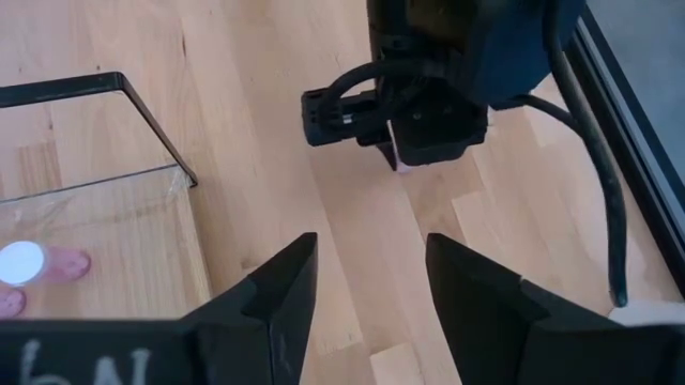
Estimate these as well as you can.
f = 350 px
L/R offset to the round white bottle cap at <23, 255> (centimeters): left 21.5
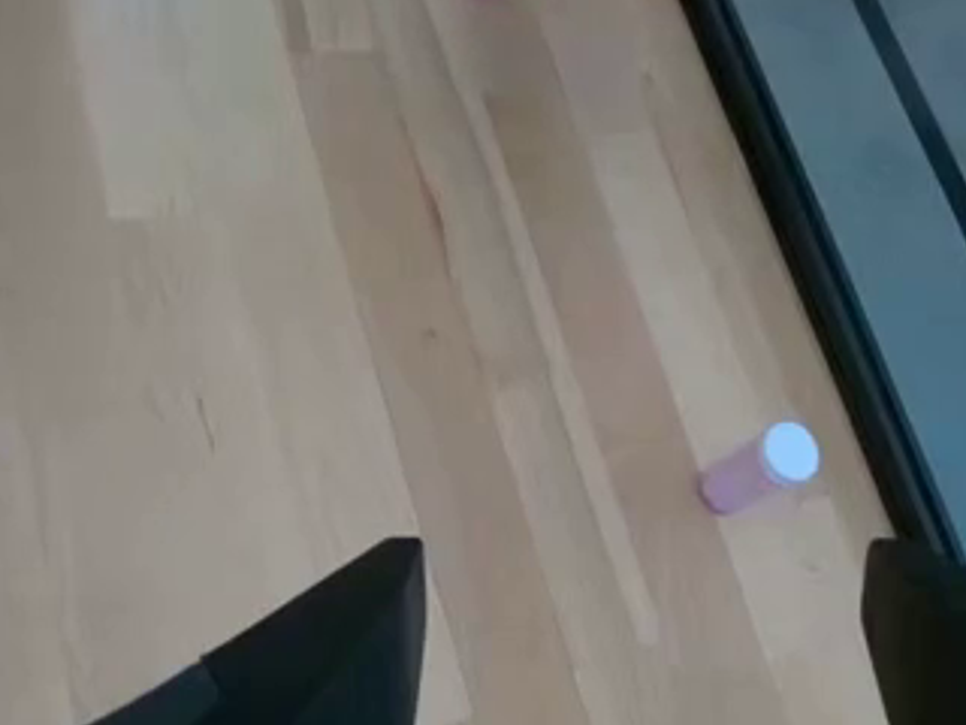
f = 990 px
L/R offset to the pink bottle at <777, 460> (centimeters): right 8.8
